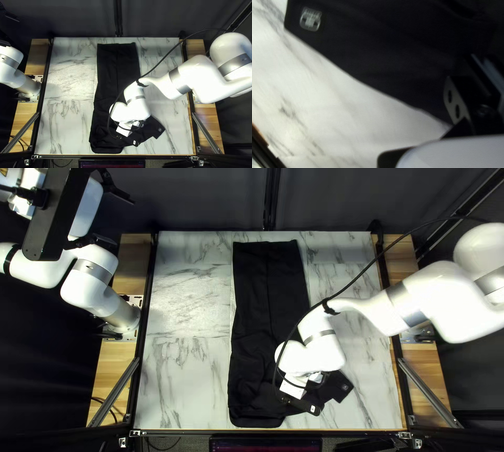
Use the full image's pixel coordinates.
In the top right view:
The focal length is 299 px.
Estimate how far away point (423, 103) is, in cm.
24.5
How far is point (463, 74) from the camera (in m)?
0.147
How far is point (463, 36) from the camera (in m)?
0.199
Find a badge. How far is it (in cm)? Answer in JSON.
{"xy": [310, 19], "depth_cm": 24.4}
